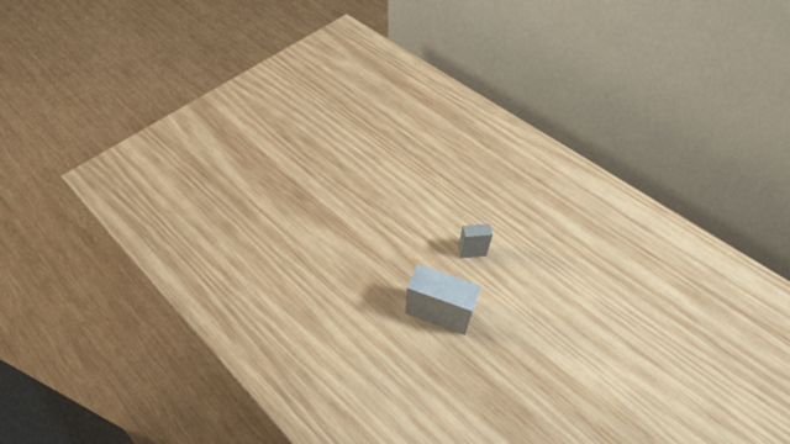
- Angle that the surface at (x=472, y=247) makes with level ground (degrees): 90°
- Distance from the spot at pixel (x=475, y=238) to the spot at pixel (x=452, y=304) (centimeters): 12cm
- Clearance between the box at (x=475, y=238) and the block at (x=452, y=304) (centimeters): 7cm
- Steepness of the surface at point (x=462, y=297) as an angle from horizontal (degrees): 0°
